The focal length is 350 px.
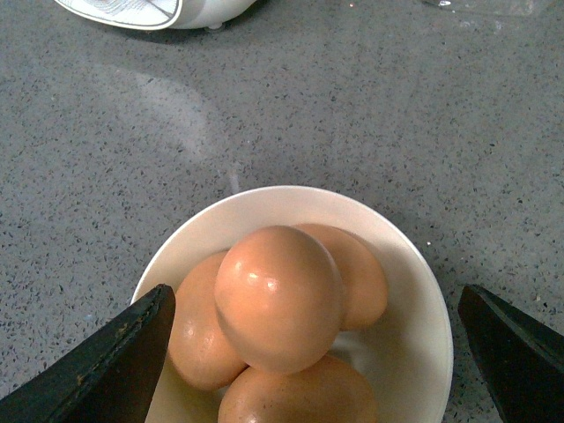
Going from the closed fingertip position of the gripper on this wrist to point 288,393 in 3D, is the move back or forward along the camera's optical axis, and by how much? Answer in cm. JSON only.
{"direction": "forward", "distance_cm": 1.8}

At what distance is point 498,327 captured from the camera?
85 millimetres

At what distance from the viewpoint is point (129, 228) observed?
0.681 ft

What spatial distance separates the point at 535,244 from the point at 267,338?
0.548 ft

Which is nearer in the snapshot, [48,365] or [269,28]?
[48,365]

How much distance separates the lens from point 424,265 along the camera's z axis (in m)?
0.133

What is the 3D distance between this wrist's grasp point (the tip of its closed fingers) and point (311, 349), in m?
0.017

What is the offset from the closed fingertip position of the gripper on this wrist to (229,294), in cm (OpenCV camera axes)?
(-2.3, 0.0, 0.1)

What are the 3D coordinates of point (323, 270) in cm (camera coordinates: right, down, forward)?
(1.2, 1.6, 10.1)

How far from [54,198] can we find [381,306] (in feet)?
0.684

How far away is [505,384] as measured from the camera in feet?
0.274

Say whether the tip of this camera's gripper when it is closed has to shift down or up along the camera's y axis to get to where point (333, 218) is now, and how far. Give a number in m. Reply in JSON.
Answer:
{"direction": "up", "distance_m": 0.021}

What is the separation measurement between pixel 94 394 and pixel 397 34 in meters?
0.317

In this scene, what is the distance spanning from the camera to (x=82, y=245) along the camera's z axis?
8.02 inches

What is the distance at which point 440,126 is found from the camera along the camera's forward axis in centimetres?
23.5

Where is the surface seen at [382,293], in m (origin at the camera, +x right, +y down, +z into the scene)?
(0.041, 0.032, 0.145)

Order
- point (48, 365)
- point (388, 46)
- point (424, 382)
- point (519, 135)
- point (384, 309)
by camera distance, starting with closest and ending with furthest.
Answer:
point (424, 382)
point (384, 309)
point (48, 365)
point (519, 135)
point (388, 46)

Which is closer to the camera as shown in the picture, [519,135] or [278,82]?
[519,135]

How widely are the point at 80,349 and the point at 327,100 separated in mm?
226

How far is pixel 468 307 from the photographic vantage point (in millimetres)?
98

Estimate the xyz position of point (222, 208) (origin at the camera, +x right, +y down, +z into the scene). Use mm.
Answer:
(-26, -3, 154)

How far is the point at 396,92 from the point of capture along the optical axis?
0.254 m

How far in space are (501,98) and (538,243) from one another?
115 mm

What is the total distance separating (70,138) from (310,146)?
171 mm

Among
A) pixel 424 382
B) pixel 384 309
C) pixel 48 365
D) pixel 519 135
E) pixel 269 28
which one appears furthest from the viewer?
pixel 269 28

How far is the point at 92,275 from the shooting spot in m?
0.194

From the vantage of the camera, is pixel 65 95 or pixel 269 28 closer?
pixel 65 95
